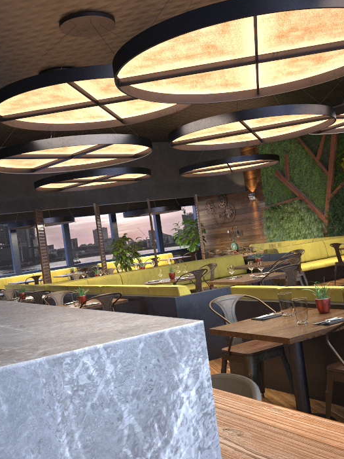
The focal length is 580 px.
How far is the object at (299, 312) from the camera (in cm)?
396.6
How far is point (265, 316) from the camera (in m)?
4.487
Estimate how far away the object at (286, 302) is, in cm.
439.0
